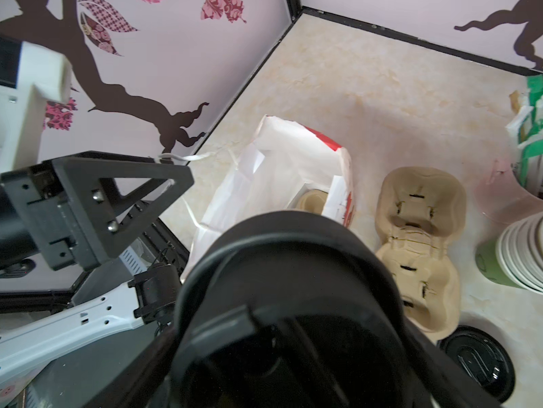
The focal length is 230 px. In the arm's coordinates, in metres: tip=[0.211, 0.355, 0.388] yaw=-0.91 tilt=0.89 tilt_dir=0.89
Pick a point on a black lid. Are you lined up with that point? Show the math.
Black lid: pixel (471, 347)
Where the gripper would land, going straight down: (346, 306)
Gap right in the image ≈ 0.184 m
Gap up in the image ≈ -0.050 m
Image right, in the arm's axes = (cos(yaw), sin(yaw)) = (cos(-0.91), sin(-0.91)) = (0.614, -0.790)
Image up, in the arm's axes = (-sin(yaw), cos(yaw)) = (0.790, 0.614)
Move = gap right × image right + gap up × image up = 0.184 × (0.614, -0.790) + (-0.050) × (0.790, 0.614) = (0.073, -0.176) m
New position = tip + move = (0.211, 0.355) + (0.073, -0.176) = (0.284, 0.179) m
Distance to move = √(0.073² + (-0.176)²) = 0.191 m
Lined up (within 0.02 m)? 0.191 ≥ 0.02, so no
